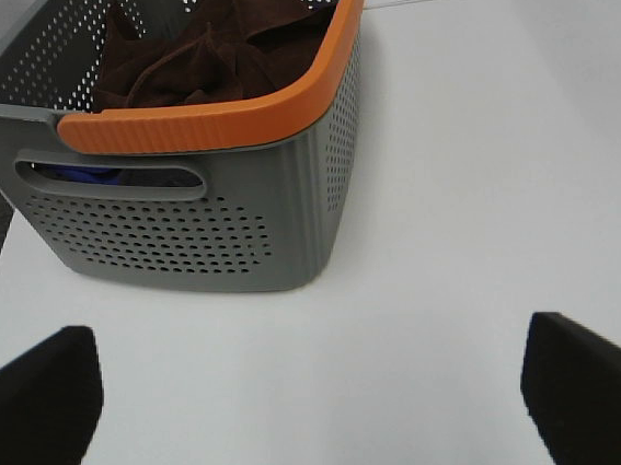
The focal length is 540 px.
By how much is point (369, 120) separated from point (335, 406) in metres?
0.30

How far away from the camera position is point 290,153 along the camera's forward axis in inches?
12.08

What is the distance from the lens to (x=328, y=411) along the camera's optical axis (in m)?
0.36

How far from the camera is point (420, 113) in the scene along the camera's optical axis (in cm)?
54.9

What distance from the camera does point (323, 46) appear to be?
0.30 m

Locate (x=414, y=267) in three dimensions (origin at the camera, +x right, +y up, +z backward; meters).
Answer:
(0.083, -0.028, -0.431)

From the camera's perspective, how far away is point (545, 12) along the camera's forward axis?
643mm

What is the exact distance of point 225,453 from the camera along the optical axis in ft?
1.16

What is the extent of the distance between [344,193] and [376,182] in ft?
0.14

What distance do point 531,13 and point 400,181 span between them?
32.2 cm

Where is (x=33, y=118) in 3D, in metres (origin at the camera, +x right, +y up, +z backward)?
(-0.145, 0.060, -0.282)

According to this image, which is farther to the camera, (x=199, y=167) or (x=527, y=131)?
(x=527, y=131)

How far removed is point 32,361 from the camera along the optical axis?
0.10 m

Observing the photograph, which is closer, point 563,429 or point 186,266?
point 563,429

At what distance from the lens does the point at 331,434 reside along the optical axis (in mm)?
355
